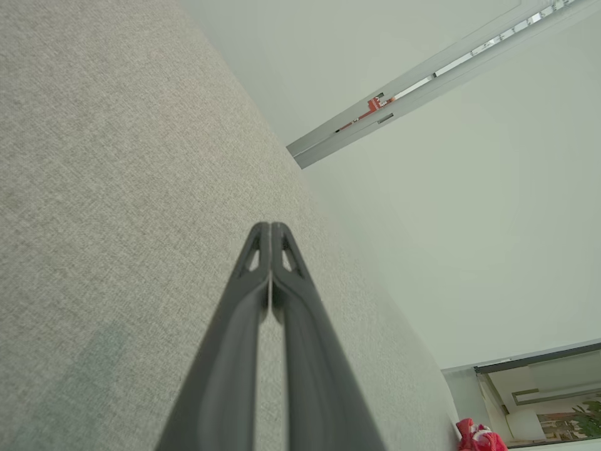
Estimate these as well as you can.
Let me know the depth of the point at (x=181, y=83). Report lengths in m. Maybe 0.255 meters.
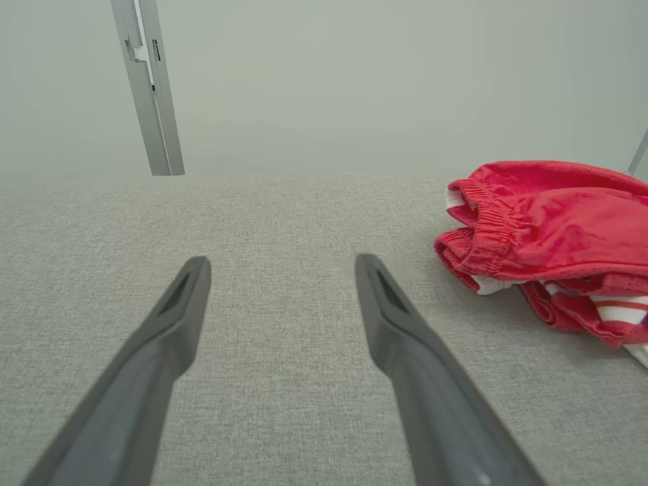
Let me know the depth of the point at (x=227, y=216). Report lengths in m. Maybe 0.346 meters.
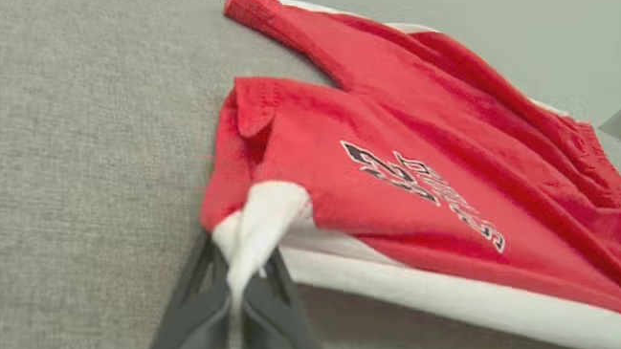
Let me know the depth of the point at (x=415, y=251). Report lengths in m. Maybe 0.175 meters.
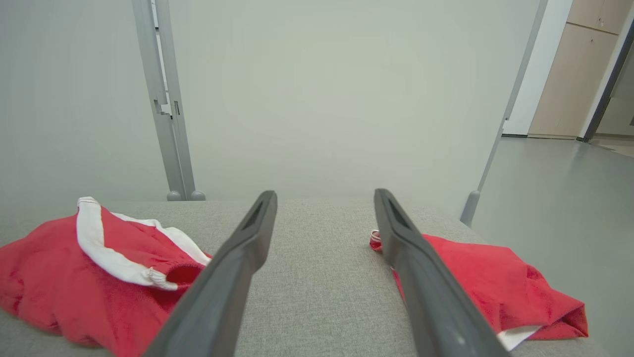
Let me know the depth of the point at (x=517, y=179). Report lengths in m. Maybe 2.262 meters.
